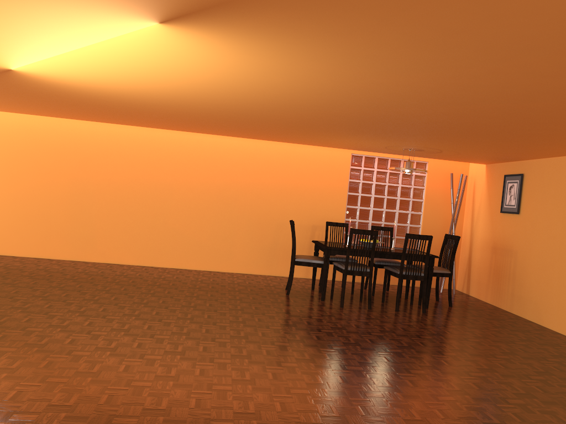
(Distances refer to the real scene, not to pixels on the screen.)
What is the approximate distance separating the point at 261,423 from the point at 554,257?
3.86 metres

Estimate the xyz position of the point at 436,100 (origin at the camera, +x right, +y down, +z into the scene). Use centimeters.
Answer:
(93, -68, 296)

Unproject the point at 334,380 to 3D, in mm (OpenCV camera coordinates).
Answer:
(303, 989, 2872)

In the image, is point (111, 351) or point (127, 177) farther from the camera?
point (127, 177)

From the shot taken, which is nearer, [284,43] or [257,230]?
[284,43]

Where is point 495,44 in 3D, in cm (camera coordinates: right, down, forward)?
(83, -65, 192)

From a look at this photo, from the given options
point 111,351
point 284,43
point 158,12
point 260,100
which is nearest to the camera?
point 158,12

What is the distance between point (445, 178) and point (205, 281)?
3.53 meters

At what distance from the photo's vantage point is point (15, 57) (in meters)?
2.90

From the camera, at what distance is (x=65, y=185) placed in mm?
6116

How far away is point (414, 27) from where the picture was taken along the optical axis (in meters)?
1.81

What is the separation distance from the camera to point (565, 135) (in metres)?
3.72

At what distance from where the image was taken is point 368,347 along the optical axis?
11.8 ft

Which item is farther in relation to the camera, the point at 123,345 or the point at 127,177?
the point at 127,177

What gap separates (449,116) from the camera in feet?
11.2

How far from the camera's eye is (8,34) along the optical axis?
2.42 m

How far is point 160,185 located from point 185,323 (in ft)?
9.42

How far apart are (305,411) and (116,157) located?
4672 mm

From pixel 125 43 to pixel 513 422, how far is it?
274 centimetres

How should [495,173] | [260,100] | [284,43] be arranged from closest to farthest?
1. [284,43]
2. [260,100]
3. [495,173]

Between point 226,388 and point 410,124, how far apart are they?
2452mm

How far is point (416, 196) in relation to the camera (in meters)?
6.68

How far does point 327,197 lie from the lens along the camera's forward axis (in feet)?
21.4
